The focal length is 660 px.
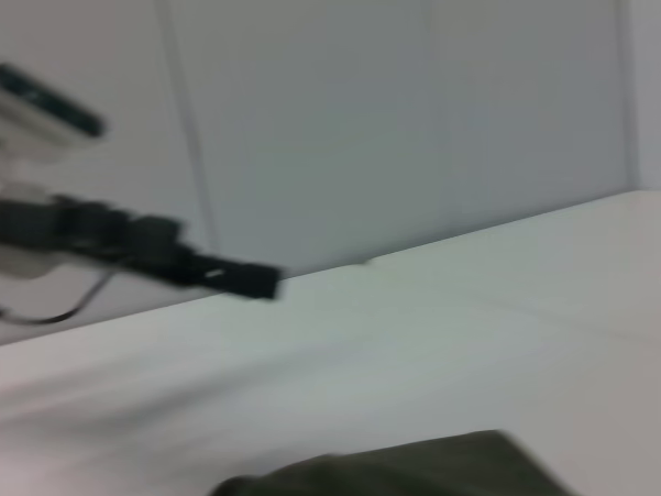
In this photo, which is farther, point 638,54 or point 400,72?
point 638,54

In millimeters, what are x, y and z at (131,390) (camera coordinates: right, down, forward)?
(-168, 121, 567)

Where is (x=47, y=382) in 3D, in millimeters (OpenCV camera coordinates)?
(-256, 122, 609)

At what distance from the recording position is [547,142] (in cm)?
109.2

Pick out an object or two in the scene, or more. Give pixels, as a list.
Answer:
- shirt (415,478)

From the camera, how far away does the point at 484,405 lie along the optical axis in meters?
0.47

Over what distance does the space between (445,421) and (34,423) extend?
0.32m

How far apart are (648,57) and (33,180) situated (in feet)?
3.22

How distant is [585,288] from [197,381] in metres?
0.41

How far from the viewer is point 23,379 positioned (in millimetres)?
618

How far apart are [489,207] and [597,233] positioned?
17.6cm

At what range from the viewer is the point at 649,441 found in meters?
0.40

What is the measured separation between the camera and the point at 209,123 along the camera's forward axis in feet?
2.66

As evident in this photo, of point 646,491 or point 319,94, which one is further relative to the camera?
point 319,94

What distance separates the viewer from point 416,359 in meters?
0.57

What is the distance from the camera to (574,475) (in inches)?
14.60

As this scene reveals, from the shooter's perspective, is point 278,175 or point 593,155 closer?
point 278,175

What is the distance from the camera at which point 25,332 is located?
743mm
